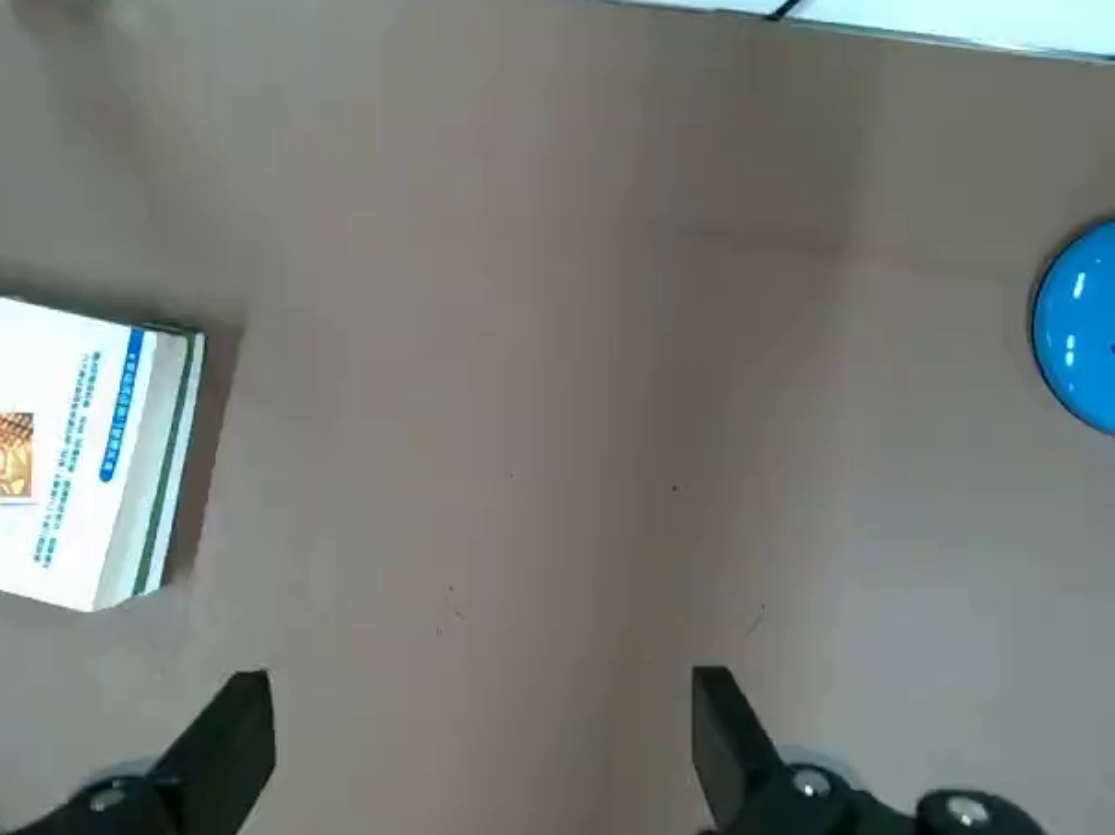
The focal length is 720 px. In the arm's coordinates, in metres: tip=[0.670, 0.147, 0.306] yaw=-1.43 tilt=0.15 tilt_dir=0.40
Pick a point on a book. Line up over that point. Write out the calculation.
Book: at (65, 410)
Spot straight below the gripper: (534, 523)
Offset right in the image: about -0.272 m
Offset up in the image: about 0.072 m
Image right, in the arm's axes = (cos(yaw), sin(yaw)) = (cos(-1.43), sin(-1.43)) = (0.140, -0.990)
Image up, in the arm's axes = (-sin(yaw), cos(yaw)) = (0.990, 0.140)
Move = offset right * image right + offset up * image up = -0.272 * (0.140, -0.990) + 0.072 * (0.990, 0.140) = (0.033, 0.279) m
New position = tip + move = (0.670, 0.147) + (0.033, 0.279) = (0.703, 0.426) m
Distance to move = sqrt(0.033^2 + 0.279^2) = 0.281 m
Already lined up (within 0.02 m)? 0.281 >= 0.02, so no
